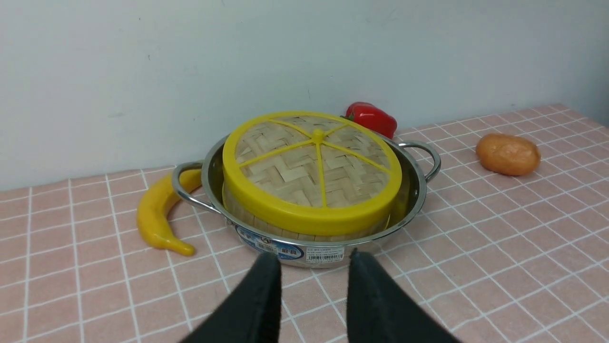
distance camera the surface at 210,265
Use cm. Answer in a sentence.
The camera's distance to the surface at 210,265 comes out to 48.5 centimetres.
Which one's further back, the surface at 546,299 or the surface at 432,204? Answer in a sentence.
Comparing how far the surface at 546,299 and the surface at 432,204 are from the camera, the farther is the surface at 432,204.
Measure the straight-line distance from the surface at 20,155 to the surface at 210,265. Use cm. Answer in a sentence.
Going straight from the surface at 20,155 to the surface at 210,265 covers 29.5 centimetres.
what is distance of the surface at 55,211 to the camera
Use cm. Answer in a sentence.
The range from the camera to the surface at 55,211 is 54.0 centimetres.
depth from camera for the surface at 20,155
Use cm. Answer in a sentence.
From the look of it, the surface at 20,155 is 55.2 centimetres from the camera.
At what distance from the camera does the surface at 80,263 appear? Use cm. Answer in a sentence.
From the viewpoint of this photo, the surface at 80,263 is 47.4 centimetres away.
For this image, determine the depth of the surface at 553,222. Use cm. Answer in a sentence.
The camera is separated from the surface at 553,222 by 60.7 centimetres.
